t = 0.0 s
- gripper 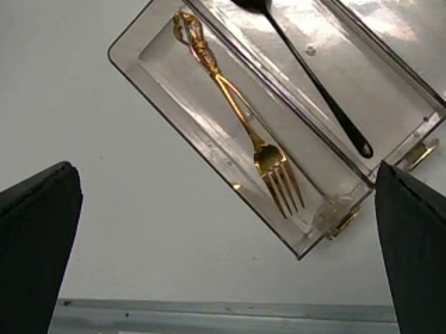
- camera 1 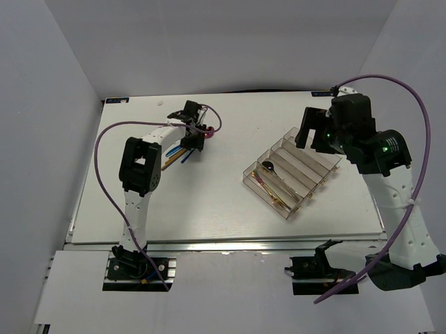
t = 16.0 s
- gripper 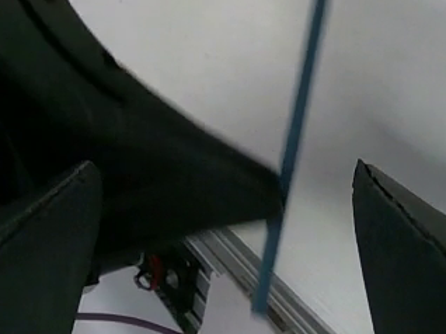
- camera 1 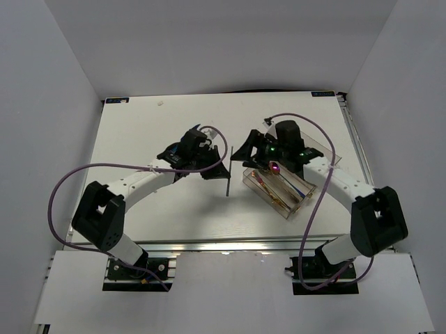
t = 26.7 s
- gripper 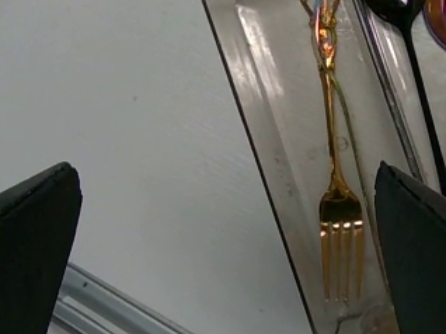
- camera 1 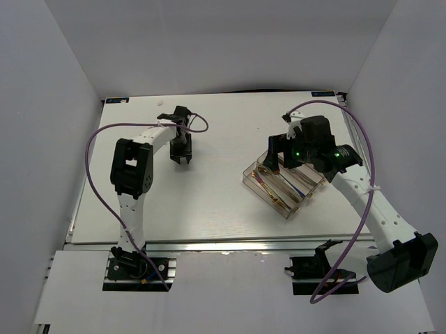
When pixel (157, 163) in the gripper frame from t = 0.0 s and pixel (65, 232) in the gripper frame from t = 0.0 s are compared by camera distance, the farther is pixel (157, 163) in the gripper frame from t = 0.0 s.
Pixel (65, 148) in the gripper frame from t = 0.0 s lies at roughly 53.2 cm from the camera.
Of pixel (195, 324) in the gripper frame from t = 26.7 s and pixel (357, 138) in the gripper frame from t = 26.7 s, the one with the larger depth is pixel (195, 324) in the gripper frame from t = 26.7 s.
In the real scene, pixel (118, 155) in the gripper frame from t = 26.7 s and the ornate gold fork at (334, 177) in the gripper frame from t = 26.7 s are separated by 15.3 cm, point to point.
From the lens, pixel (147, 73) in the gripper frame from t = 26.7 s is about 37.8 cm away.
